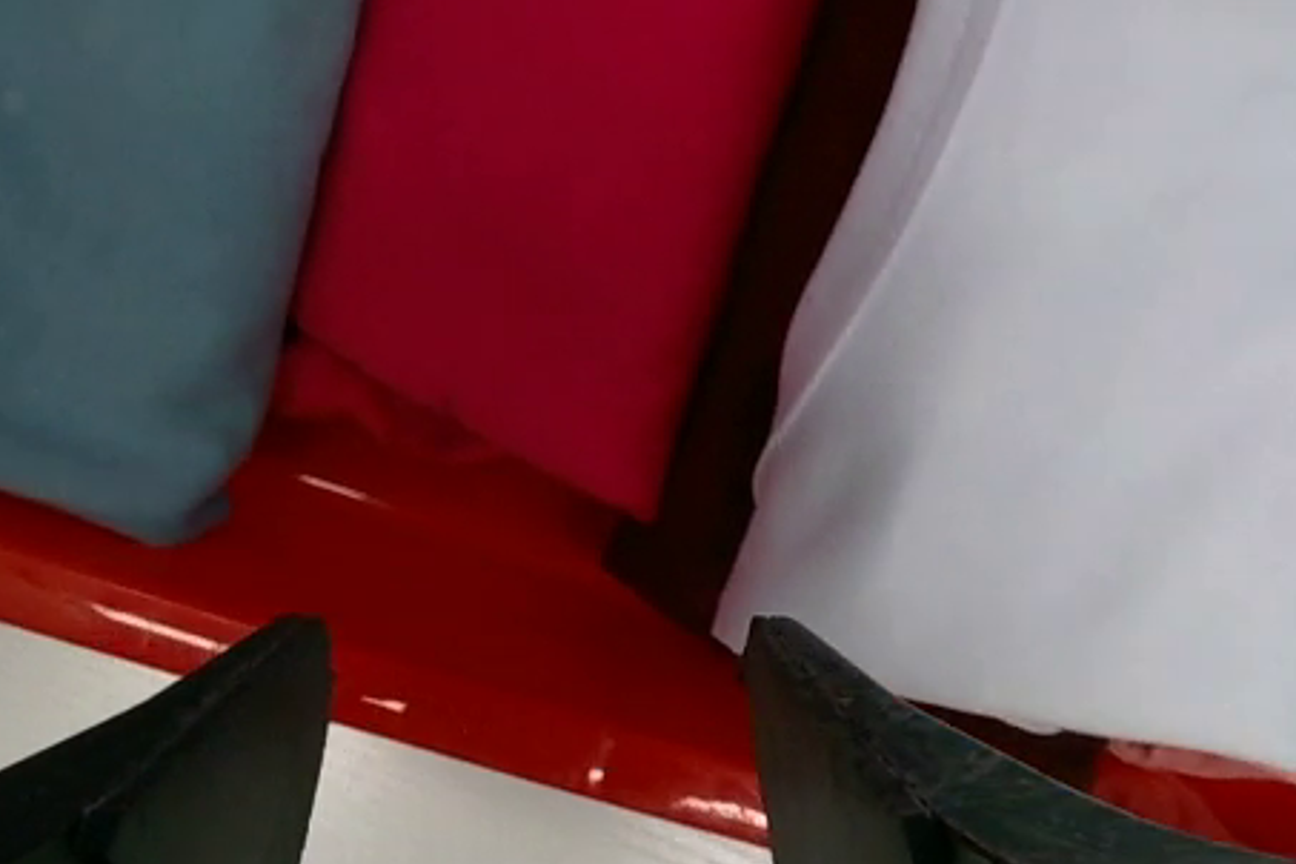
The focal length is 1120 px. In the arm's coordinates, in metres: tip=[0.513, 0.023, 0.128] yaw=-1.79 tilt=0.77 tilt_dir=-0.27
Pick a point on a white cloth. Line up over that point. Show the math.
White cloth: at (1140, 290)
Spot straight below the gripper: (533, 543)
Error right in the picture ≈ 0.092 m
Error up in the picture ≈ 0.047 m
Picture right, in the arm's axes = (cos(yaw), sin(yaw)) = (cos(-1.79), sin(-1.79)) = (-0.217, -0.976)
Picture up, in the arm's axes = (-sin(yaw), cos(yaw)) = (0.976, -0.217)
Move = error right · picture right + error up · picture up = 0.092 · (-0.217, -0.976) + 0.047 · (0.976, -0.217) = (0.026, -0.100) m
New position = tip + move = (0.513, 0.023) + (0.026, -0.100) = (0.539, -0.077) m
Length of the move = √(0.026² + (-0.100)²) = 0.103 m
Lined up before the move (within 0.02 m)? 0.103 ≥ 0.02, so no
